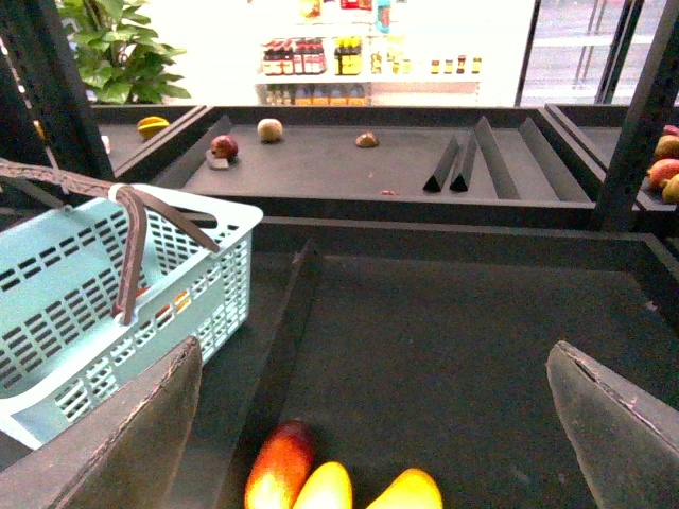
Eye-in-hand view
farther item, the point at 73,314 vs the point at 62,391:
The point at 73,314.
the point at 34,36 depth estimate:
29.9 inches.
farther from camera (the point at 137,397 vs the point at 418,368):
The point at 418,368.
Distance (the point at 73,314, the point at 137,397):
25.9 inches.
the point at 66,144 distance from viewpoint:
33.5 inches.
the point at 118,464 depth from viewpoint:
2.7 inches.
